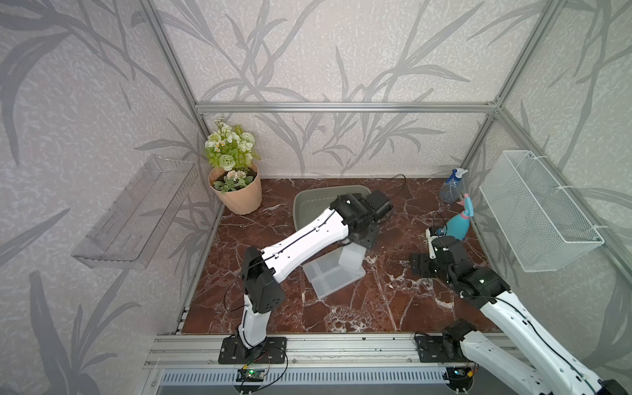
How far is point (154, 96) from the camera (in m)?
0.776
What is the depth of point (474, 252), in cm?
97.5
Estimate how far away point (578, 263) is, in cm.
67.2
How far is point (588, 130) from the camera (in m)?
0.649
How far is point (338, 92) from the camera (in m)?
0.940
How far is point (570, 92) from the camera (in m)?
0.697
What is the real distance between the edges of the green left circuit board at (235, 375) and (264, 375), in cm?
9.5
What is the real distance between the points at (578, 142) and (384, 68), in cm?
61.9
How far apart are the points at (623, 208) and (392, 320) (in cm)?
66.2
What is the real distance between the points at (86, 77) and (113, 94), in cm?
7.1
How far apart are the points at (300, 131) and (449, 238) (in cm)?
75.0
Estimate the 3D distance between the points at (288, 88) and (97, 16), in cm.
52.4
